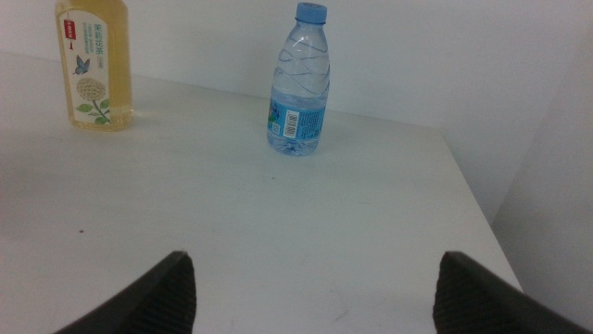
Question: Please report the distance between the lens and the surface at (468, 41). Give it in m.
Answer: roughly 0.585 m

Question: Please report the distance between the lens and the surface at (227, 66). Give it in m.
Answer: roughly 0.620 m

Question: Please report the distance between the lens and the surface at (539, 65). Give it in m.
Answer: roughly 0.596 m

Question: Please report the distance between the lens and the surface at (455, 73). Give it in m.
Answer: roughly 0.609 m

